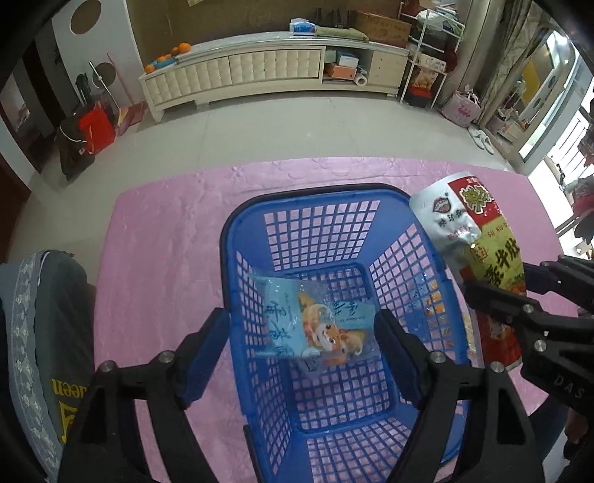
Depth estimate for the blue plastic basket at (241, 238), please.
=> Seen from the camera, the blue plastic basket at (241, 238) lies at a depth of 18.0cm.
how far away is the light blue snack packet at (316, 323) from the camera in this shot
=> From the lens, the light blue snack packet at (316, 323) is about 20.1cm away.
Who is nearer to the camera, point (251, 205) or point (280, 60)?
=> When point (251, 205) and point (280, 60) are compared by distance to the camera, the closer is point (251, 205).
What's the spatial distance between point (251, 205) and the light blue snack packet at (316, 323)?
=> The direct distance between point (251, 205) and the light blue snack packet at (316, 323) works out to 11.9cm.
How far apart are the blue plastic basket at (241, 238) and point (280, 60) in real space, point to point?
=> The 3D distance between the blue plastic basket at (241, 238) and point (280, 60) comes to 132.4cm.
